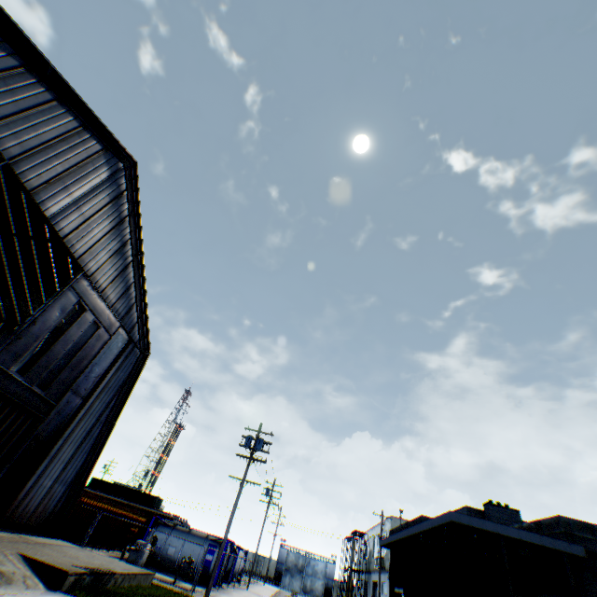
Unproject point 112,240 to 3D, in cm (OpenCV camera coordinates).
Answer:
(-1082, -339, 1736)

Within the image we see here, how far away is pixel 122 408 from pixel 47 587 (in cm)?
1145

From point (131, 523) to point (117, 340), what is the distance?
19341mm

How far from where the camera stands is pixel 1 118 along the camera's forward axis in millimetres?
11250

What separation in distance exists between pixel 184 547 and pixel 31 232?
87.4ft

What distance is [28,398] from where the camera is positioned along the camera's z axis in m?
14.0

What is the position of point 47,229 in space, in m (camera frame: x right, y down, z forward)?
(-17.15, -4.74, 20.36)

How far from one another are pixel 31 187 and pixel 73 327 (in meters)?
6.91

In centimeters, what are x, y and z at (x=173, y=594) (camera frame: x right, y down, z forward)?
(-637, 1504, 1516)

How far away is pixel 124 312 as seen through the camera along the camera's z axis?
19.3 metres

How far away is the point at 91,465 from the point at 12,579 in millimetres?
10903

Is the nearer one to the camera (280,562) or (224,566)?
(224,566)

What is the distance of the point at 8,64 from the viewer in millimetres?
11195

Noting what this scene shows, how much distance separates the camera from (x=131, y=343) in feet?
66.3

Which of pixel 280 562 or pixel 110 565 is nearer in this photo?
pixel 110 565

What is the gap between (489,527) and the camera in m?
13.2

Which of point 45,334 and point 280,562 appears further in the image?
point 280,562

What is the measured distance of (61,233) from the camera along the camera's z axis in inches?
563

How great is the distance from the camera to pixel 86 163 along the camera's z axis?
1494 cm

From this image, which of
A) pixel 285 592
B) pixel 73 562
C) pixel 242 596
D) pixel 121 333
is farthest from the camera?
pixel 285 592

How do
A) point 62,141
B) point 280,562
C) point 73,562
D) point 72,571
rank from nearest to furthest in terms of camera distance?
point 72,571 → point 73,562 → point 62,141 → point 280,562

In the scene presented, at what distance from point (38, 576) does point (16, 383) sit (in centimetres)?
751

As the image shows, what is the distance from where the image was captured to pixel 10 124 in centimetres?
1157
